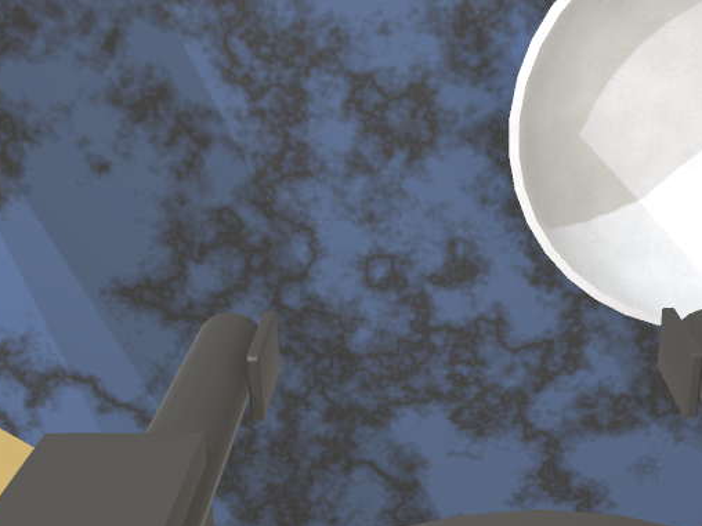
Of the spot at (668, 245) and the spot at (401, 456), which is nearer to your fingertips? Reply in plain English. Of the spot at (668, 245) and the spot at (401, 456), the manipulator's fingertips sit nearer to the spot at (668, 245).
